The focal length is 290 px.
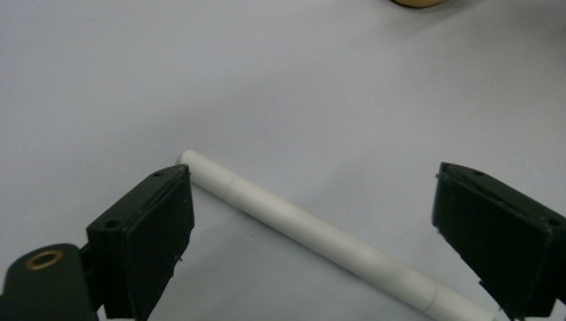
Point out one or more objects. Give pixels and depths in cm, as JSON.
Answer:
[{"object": "white stick", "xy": [314, 234], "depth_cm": 11.8}]

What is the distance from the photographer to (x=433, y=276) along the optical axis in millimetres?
124

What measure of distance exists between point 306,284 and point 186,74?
0.435ft

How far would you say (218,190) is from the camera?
128 mm

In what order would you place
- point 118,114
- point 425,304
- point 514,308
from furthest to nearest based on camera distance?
point 118,114 → point 425,304 → point 514,308

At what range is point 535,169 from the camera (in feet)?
0.51

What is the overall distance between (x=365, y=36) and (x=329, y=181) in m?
0.12

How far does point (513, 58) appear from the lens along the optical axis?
7.99 inches

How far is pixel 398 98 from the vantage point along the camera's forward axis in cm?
17.5

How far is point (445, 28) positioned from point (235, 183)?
199 mm

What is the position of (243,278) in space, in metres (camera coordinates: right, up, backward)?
(-0.016, -0.048, -0.117)

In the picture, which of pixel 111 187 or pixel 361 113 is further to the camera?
pixel 361 113

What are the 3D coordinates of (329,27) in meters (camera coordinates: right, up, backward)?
(0.032, 0.094, -0.204)

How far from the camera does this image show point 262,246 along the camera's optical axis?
0.408 ft

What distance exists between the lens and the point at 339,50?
0.633 feet

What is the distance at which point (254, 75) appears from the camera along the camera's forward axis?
17.5 centimetres

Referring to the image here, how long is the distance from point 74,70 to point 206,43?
0.08m

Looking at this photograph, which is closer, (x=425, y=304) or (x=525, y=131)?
(x=425, y=304)
